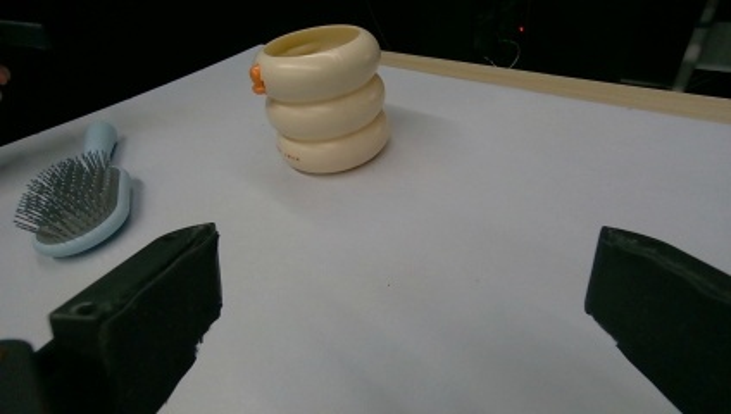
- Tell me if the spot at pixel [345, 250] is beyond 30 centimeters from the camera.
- Nope.
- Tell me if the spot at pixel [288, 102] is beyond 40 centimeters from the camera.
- Nope.
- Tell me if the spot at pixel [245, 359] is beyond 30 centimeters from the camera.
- Nope.
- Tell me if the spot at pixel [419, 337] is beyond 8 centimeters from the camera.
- Yep.
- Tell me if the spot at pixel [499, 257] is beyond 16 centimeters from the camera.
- Yep.
